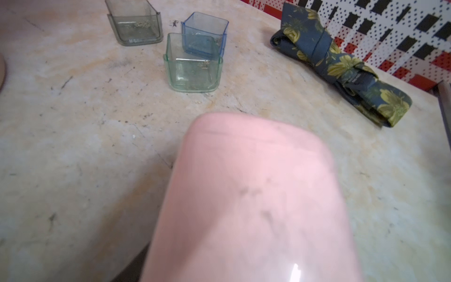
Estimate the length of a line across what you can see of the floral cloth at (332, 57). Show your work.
True span: about 19.7 cm
Endpoints: (281, 19), (405, 112)
Span in the image = sqrt((405 - 281)^2 + (112 - 19)^2) = 155 px
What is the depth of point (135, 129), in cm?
13.6
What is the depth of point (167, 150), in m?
0.130
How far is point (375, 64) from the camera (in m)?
0.351
